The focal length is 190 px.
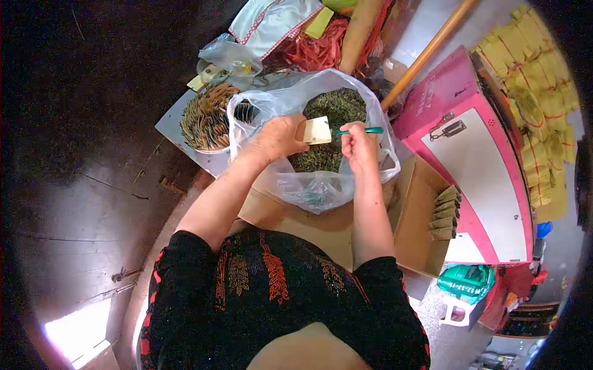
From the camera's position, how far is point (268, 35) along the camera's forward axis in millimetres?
424

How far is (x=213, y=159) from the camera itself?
438mm

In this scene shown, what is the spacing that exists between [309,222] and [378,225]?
178 millimetres

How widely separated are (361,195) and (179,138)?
47.5cm

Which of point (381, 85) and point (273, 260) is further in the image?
point (381, 85)

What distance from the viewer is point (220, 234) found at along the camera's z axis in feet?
0.883

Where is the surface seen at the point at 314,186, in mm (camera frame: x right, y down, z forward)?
(25, 6, 372)

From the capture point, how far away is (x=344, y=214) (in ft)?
1.503

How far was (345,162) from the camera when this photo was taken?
0.420 m

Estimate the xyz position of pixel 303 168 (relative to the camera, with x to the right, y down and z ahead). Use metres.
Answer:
(0.004, -0.032, 0.399)

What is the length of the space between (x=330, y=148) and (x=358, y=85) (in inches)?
6.58

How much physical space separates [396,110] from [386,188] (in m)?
0.434

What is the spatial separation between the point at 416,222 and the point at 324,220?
31.8 cm

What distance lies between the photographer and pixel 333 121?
459mm

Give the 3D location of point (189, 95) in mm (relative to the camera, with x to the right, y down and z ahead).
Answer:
(-338, -264, 451)

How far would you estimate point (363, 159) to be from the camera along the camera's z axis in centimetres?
34.3

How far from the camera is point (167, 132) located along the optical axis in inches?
16.64

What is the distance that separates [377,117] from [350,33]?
305 millimetres

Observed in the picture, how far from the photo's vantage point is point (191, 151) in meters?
0.427
